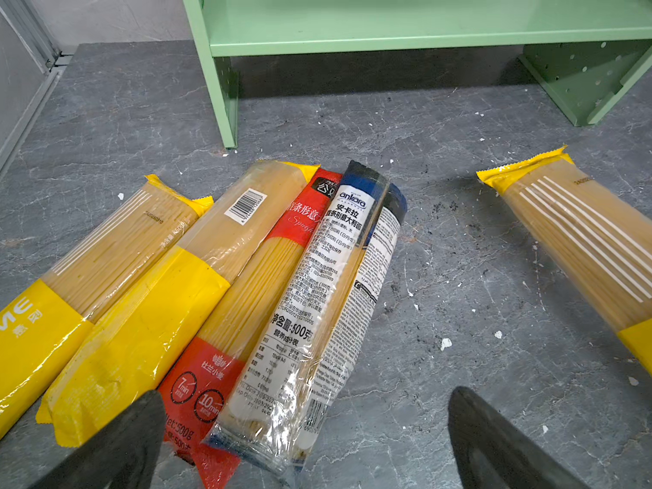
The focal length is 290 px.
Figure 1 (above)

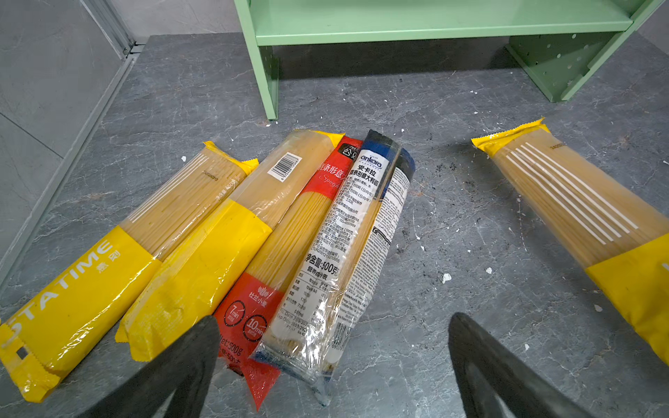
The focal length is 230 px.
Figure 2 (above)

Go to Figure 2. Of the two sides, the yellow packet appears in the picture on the left.
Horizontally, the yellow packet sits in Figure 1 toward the left.
